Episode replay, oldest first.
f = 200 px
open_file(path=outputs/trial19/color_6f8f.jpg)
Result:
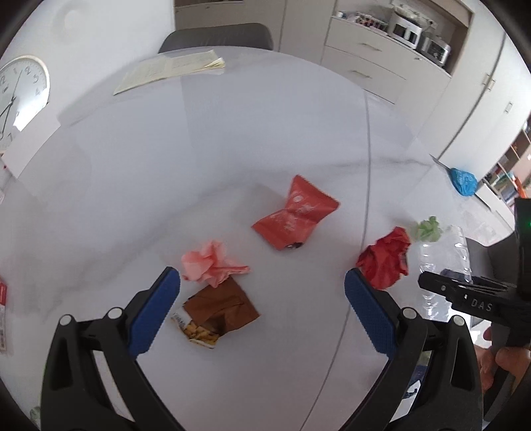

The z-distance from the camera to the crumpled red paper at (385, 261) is 15.8 cm.
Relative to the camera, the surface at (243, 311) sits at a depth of 15.1 cm.
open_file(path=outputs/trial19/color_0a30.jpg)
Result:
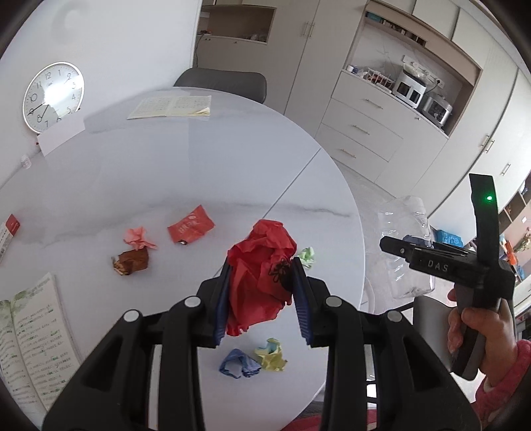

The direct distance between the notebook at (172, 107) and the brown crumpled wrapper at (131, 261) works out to 60.6 cm.
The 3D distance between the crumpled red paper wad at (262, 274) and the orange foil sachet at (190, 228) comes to 24.9 cm.
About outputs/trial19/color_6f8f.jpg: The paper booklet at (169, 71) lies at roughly 40.4 cm from the camera.
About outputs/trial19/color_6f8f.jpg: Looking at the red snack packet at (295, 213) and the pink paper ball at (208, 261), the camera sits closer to the pink paper ball.
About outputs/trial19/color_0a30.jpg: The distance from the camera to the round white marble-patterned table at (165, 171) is 41.4 cm.
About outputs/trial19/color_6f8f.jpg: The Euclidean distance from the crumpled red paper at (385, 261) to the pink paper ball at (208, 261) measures 15.5 cm.
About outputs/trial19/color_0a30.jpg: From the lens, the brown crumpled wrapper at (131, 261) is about 26.2 cm away.
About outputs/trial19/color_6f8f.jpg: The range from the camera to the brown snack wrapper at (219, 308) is 14.9 cm.
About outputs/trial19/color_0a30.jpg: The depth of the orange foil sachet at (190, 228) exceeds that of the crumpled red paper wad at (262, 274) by 21.8 cm.
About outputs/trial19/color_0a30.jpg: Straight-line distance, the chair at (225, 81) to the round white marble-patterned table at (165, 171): 70.2 cm.
